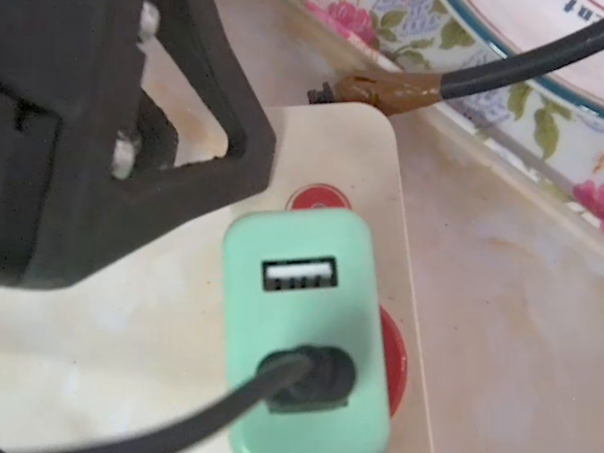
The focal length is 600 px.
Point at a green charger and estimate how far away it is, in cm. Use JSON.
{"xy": [296, 256], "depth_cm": 10.0}
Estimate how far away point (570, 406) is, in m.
0.181
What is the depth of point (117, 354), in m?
0.174
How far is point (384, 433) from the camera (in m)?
0.097
